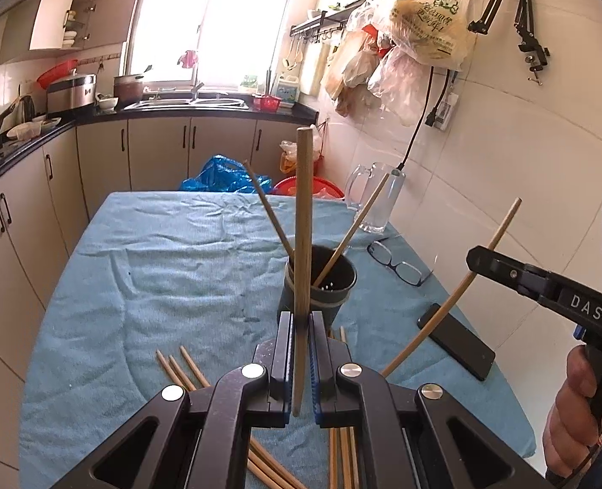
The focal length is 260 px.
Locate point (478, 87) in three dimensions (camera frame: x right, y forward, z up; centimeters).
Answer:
(44.8, 45.7, 40.5)

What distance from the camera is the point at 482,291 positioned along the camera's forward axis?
50.6 centimetres

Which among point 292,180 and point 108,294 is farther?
point 292,180

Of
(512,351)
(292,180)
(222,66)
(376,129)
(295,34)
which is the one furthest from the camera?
(222,66)

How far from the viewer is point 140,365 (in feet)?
0.76

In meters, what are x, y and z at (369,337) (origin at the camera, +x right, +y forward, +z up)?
(0.097, 0.345, -0.132)

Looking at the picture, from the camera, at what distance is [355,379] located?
0.07m

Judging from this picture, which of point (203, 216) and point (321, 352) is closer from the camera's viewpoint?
point (321, 352)

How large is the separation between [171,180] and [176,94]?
70.2 cm

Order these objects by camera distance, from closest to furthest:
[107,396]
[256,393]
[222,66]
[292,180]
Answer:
[256,393] → [107,396] → [292,180] → [222,66]

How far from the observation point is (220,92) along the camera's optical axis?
155.0 cm

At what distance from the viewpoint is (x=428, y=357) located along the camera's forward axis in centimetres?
32.9

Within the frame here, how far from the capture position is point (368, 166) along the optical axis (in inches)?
37.52

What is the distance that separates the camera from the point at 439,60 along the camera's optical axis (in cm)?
46.7

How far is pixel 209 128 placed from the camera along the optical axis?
1.26 m

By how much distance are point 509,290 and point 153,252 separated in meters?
0.71

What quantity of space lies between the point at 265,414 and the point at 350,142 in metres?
1.14

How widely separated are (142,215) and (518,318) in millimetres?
826

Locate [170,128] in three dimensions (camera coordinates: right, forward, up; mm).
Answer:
(-703, 1175, 631)

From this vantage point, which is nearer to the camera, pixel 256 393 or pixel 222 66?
pixel 256 393

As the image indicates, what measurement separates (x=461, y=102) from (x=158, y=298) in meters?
0.80

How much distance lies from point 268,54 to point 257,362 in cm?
208.9

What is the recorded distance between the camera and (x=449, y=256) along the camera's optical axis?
24.05 inches
